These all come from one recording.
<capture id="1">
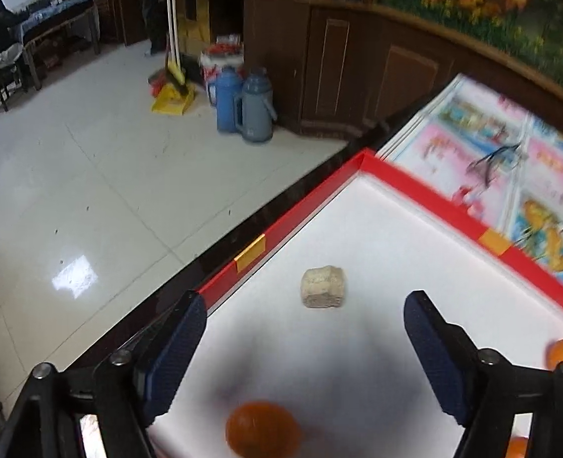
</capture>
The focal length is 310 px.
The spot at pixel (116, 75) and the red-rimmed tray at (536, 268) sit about 287 cm from each other.
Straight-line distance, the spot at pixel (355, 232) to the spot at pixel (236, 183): 117 cm.
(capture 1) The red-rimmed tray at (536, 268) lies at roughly 18 cm from the camera.
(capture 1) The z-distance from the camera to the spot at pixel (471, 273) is 20 cm.
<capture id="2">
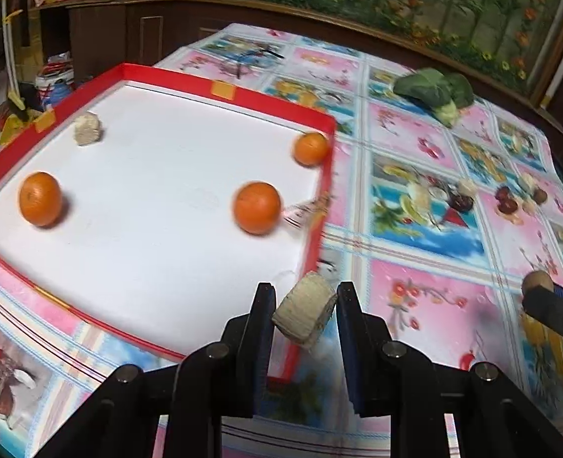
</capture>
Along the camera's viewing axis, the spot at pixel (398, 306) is 19 cm out.
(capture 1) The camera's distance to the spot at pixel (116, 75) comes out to 213 cm.
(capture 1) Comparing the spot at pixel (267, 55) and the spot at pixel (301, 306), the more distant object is the spot at pixel (267, 55).
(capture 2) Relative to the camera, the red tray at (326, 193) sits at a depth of 21 cm.
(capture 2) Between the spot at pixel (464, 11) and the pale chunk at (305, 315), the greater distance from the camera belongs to the spot at pixel (464, 11).
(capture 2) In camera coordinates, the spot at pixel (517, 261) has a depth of 24 cm.
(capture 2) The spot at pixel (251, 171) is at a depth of 25 cm.
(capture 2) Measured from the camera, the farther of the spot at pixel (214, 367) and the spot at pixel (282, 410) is the spot at pixel (282, 410).
